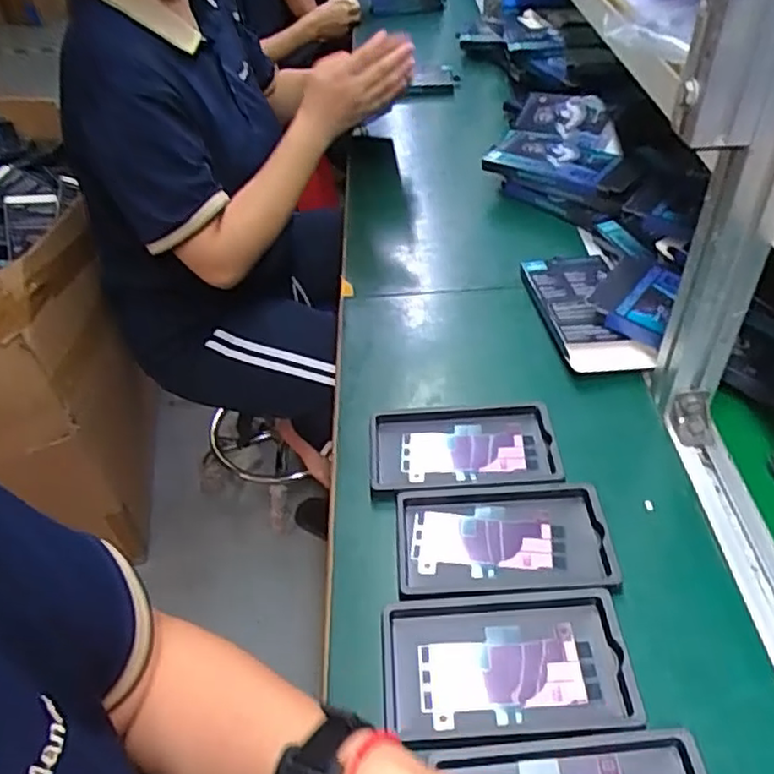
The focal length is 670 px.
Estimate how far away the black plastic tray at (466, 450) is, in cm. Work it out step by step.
Opposite edges: (371, 455), (554, 439)
Physical span ≈ 16.1 cm
Span in pixels = √((554 - 371)² + (455 - 439)²) = 184 px
Distance = focal length × physical span / span in pixels = 670 × 16.1 / 184 = 58.6 cm
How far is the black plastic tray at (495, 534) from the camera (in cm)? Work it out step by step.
Opposite edges: (397, 545), (609, 535)
Physical span ≈ 16.3 cm
Span in pixels = √((609 - 397)² + (545 - 535)²) = 212 px
Distance = focal length × physical span / span in pixels = 670 × 16.3 / 212 = 51.5 cm
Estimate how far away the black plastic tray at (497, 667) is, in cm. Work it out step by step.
Opposite edges: (382, 679), (631, 660)
Physical span ≈ 16.5 cm
Span in pixels = √((631 - 382)² + (679 - 660)²) = 250 px
Distance = focal length × physical span / span in pixels = 670 × 16.5 / 250 = 44.2 cm
